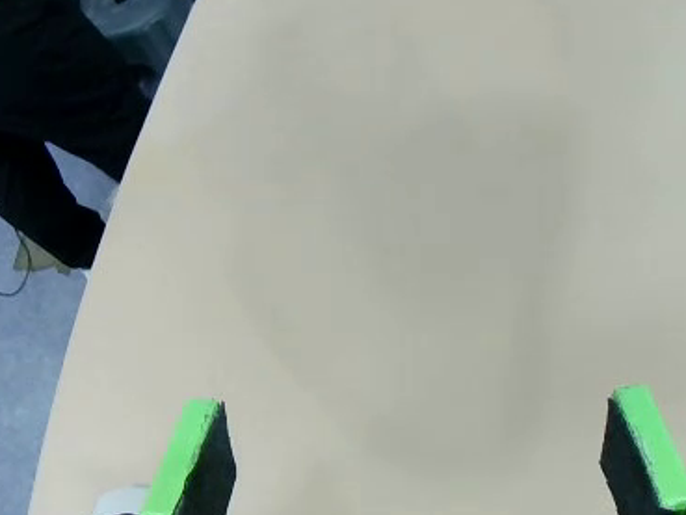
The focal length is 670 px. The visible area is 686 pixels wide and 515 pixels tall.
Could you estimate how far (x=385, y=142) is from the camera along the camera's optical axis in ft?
1.700

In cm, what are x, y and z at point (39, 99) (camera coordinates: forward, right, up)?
(91.9, -45.5, 22.8)

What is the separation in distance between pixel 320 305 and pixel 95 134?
73.4 centimetres

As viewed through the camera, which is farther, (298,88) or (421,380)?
(298,88)

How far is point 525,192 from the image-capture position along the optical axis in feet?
1.568

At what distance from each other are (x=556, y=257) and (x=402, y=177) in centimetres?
13.0

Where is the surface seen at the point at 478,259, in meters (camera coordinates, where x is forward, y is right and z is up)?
(0.462, 0.094, -0.002)

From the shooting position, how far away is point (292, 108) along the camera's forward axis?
550 mm

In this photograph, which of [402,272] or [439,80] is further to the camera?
[439,80]

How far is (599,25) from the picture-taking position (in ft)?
1.751

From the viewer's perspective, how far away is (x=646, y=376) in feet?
1.327

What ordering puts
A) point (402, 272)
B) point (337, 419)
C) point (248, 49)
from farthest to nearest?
point (248, 49) → point (402, 272) → point (337, 419)

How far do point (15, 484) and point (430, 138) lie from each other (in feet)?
4.526

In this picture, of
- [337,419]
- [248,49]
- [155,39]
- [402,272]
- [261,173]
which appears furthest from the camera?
[155,39]

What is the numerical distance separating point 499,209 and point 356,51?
0.648 feet

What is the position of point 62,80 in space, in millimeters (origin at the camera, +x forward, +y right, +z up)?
(926, -423, 256)

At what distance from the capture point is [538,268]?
451 millimetres

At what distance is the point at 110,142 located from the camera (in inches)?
42.50

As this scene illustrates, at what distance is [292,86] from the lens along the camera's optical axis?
56.1cm

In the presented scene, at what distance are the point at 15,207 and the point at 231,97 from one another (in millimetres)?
841

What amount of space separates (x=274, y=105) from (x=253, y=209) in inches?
3.93

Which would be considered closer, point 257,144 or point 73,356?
point 73,356

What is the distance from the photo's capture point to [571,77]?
20.29 inches
